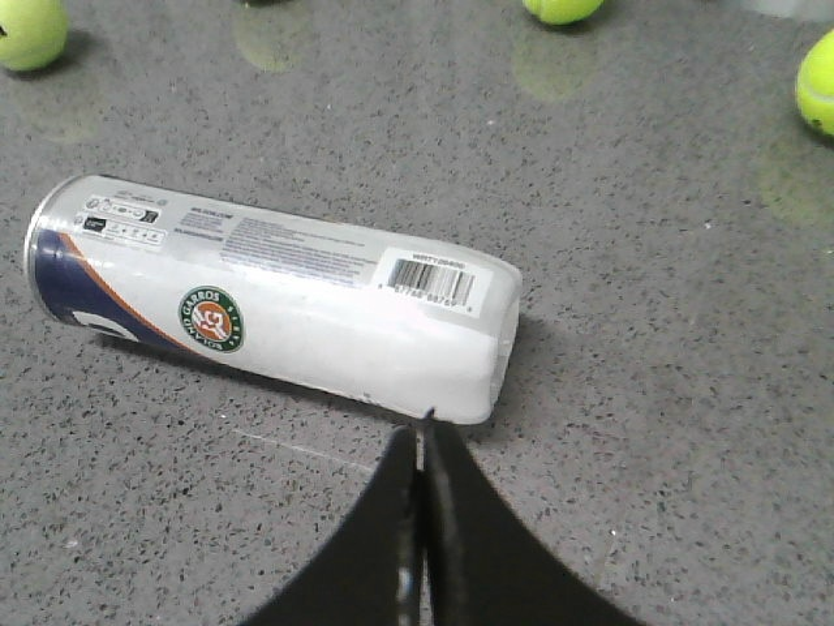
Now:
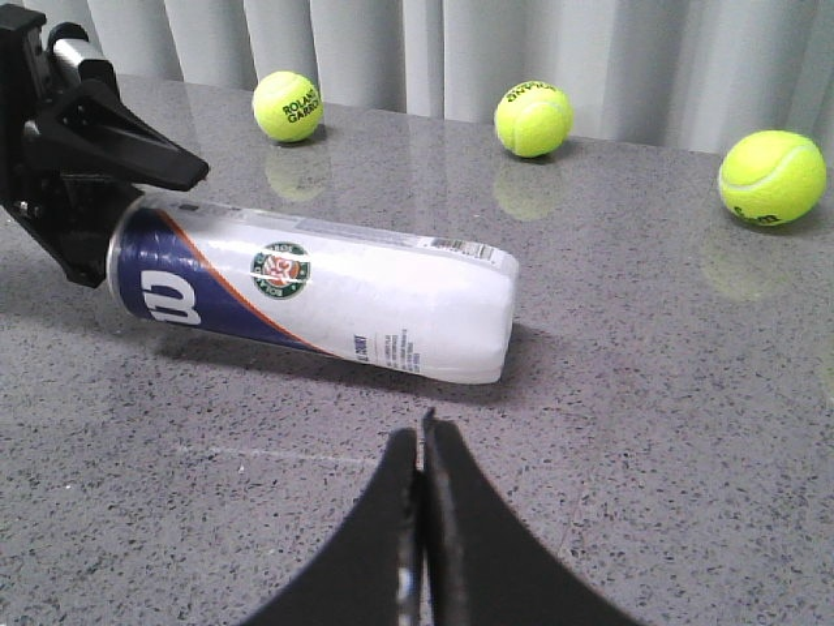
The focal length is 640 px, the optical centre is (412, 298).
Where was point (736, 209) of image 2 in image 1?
[815, 122]
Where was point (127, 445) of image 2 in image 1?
[89, 471]
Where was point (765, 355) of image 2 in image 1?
[832, 345]
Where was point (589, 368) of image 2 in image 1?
[623, 365]
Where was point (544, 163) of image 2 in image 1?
[576, 33]
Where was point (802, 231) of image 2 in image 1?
out of view
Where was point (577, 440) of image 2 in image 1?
[607, 471]
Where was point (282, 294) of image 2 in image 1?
moved
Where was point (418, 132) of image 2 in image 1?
out of view
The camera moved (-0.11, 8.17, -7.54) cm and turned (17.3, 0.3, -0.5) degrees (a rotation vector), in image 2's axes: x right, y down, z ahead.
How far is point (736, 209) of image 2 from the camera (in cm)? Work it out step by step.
In image 1: (815, 122)
Lens distortion: small
With the camera's turn undone = (815, 122) rotated by (-17.3, -0.3, 0.5) degrees = (797, 323)
Disparity in y = 323 - 209 = 114 px
Pixels from centre = 323 - 298 = 25 px
Depth = (focal length × move down - pixels from centre × move ahead) / disparity = (640 × 8.17 - 25 × (-7.54)) / 114 = (5228.8 - (-188.5)) / 114 = 5417.3 / 114 = 47.5 cm
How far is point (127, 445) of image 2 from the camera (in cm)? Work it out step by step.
In image 1: (89, 471)
Lens distortion: small
With the camera's turn undone = (89, 471) rotated by (-17.3, -0.3, 0.5) degrees = (35, 702)
Disparity in y = 702 - 445 = 257 px
Pixels from centre = 702 - 298 = 404 px
Depth = (focal length × move down - pixels from centre × move ahead) / disparity = (640 × 8.17 - 404 × (-7.54)) / 257 = (5228.8 - (-3046.16)) / 257 = 8274.96 / 257 = 32.2 cm
